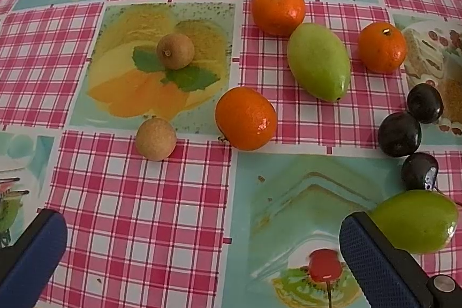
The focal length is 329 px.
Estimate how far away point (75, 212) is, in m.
0.20
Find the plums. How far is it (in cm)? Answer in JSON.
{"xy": [399, 133], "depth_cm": 16.8}
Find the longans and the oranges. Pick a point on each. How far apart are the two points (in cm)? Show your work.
Longans: at (156, 139), depth ≈ 19.0 cm
Oranges: at (245, 119), depth ≈ 17.7 cm
Difference across the image ≈ 5.2 cm
Depth difference = 19.0 - 17.7 = 1.3 cm
Distance = √(difference across the image² + depth difference²) = √(5.2² + 1.3²) = 5.4 cm
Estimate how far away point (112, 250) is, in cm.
18.2
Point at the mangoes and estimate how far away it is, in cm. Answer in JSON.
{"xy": [318, 61], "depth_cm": 18.4}
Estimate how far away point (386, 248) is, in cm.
7.7
